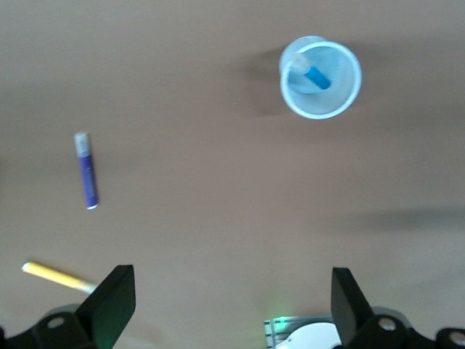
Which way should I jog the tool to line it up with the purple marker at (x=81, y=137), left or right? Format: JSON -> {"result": "left"}
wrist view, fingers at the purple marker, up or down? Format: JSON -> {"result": "up"}
